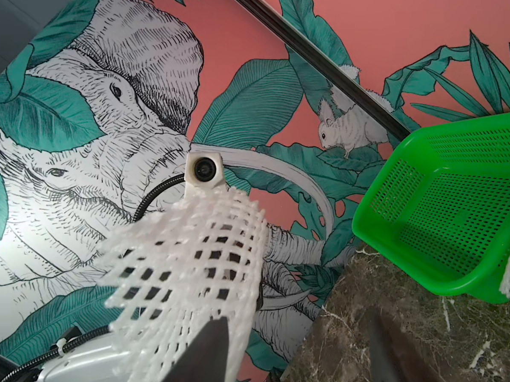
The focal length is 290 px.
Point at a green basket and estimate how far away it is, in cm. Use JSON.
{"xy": [440, 209], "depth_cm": 56.2}
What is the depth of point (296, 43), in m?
0.794
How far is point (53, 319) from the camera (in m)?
0.656
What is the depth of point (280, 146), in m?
0.790
